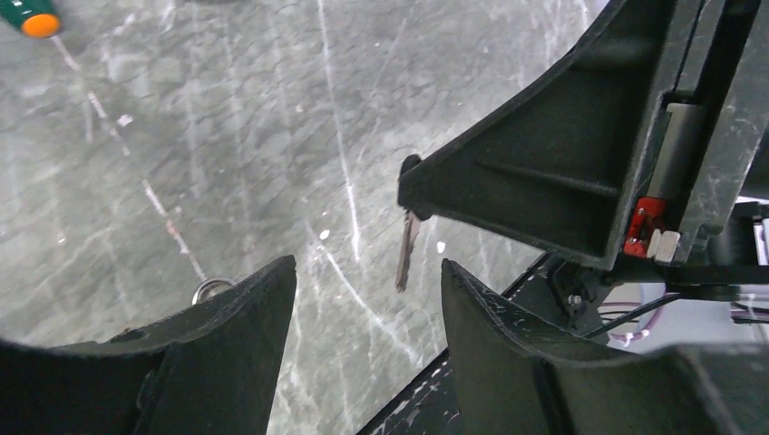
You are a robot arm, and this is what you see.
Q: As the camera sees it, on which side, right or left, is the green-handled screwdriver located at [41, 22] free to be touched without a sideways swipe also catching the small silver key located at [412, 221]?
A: left
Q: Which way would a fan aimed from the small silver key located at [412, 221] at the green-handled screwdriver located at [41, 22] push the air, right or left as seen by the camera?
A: left
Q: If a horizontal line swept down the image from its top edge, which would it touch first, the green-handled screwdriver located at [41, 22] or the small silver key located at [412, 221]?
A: the green-handled screwdriver
